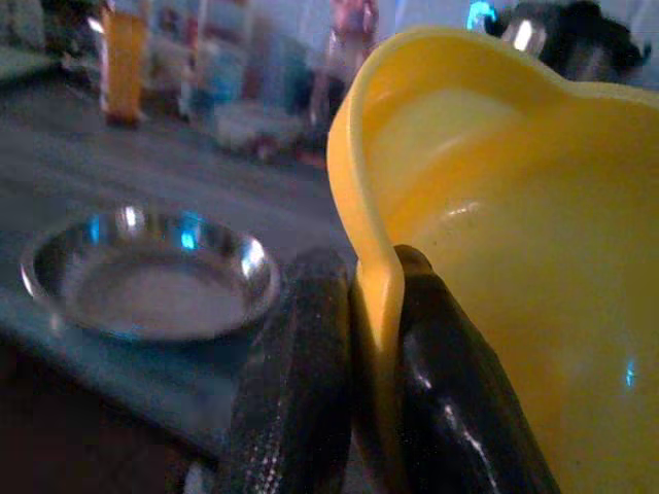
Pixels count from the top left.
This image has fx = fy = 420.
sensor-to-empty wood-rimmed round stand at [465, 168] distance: Not in this picture
shallower of the yellow bowl at [494, 237] and point [390, 406]: Point [390, 406]
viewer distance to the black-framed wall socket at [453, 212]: Not visible
